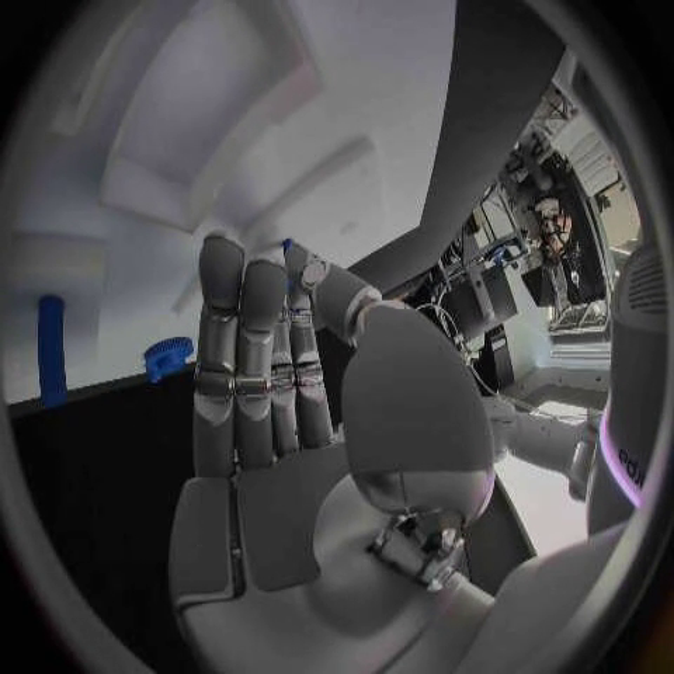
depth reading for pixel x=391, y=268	37.4 cm.
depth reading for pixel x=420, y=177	12.4 cm.
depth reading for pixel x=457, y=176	13.8 cm.
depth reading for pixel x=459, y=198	18.4 cm.
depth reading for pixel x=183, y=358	18.6 cm.
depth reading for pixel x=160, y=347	15.8 cm.
